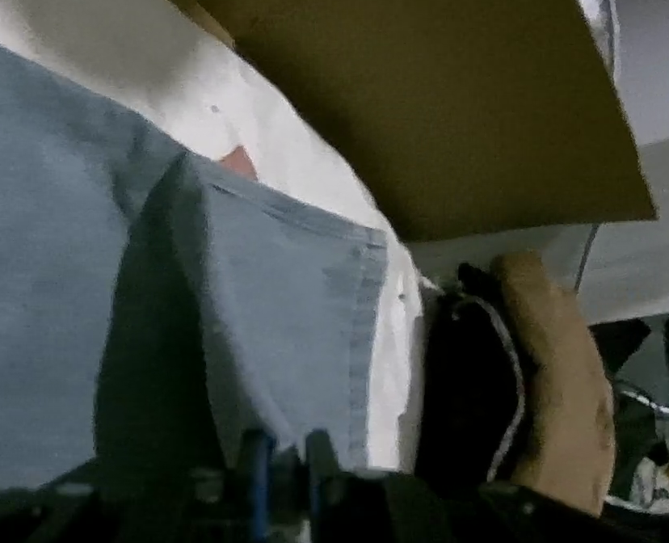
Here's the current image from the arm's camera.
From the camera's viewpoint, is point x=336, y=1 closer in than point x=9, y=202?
nope

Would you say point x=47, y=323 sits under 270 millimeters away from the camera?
yep

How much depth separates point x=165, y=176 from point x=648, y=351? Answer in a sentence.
Seen from the camera, point x=648, y=351 lies further off than point x=165, y=176 by about 609 millimeters.

